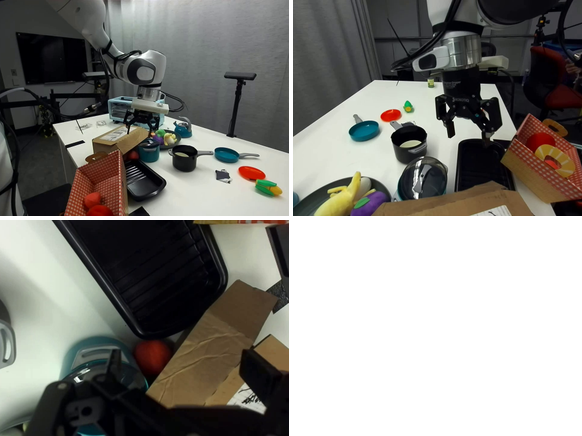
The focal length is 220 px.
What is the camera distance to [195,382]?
0.810 feet

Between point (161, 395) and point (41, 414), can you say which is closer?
point (41, 414)

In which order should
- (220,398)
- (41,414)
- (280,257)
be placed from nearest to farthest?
1. (41,414)
2. (220,398)
3. (280,257)

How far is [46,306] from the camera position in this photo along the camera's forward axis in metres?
0.280

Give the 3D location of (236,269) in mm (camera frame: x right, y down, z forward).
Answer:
(135, -86, 330)

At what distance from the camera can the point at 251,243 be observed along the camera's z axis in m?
0.320

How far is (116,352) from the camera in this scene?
0.147m

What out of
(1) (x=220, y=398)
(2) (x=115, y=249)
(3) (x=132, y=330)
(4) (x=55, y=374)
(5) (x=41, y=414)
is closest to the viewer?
(5) (x=41, y=414)

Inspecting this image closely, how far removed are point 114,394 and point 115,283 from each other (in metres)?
0.208

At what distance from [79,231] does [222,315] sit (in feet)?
0.610

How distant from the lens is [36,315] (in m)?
0.282

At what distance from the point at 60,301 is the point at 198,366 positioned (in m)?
0.188

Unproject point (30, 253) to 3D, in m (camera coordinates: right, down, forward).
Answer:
(-0.132, -0.087, 0.254)

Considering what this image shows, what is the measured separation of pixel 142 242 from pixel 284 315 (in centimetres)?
28.0

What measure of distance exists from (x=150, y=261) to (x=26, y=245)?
0.148m

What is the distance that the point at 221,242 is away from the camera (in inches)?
12.14

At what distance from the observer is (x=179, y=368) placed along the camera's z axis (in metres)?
0.255

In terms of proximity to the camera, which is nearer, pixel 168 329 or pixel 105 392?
pixel 105 392

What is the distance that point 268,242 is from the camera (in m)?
0.326

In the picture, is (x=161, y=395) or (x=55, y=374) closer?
(x=161, y=395)

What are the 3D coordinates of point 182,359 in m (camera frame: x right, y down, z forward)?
(0.043, 0.036, 0.254)

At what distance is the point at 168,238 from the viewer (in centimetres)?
28.2

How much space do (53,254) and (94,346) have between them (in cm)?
12.3
